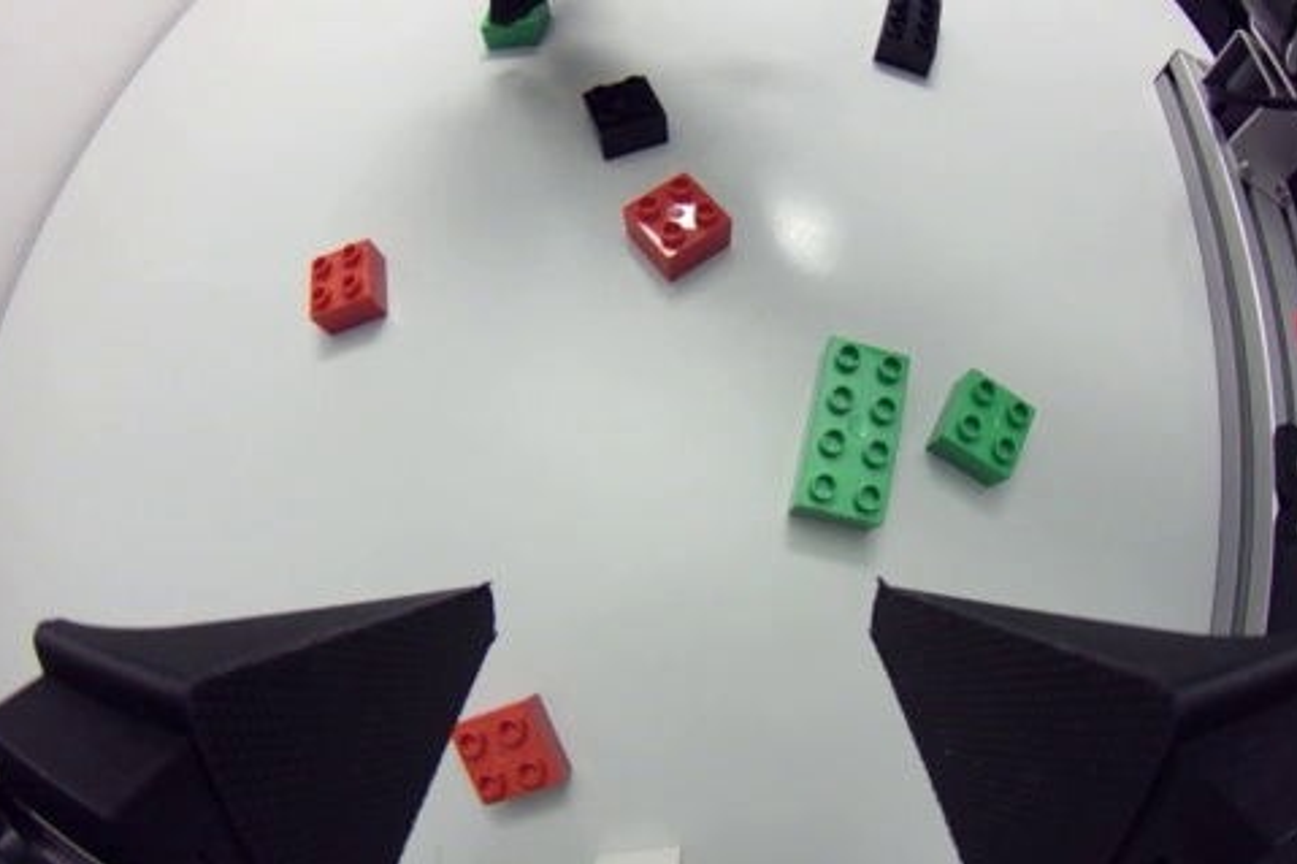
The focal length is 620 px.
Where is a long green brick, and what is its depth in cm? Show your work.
Location: (843, 488)
Edge pixels: (807, 423), (897, 442)
Apparent size = sqrt((897 - 807)^2 + (442 - 423)^2) = 92 px
Physical size ≈ 3.2 cm
Distance from the camera = focal length * physical size / apparent size = 620 * 3.2 / 92 = 21.6 cm
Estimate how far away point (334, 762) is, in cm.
5.9
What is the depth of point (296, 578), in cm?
21.8
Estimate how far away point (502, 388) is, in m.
0.234
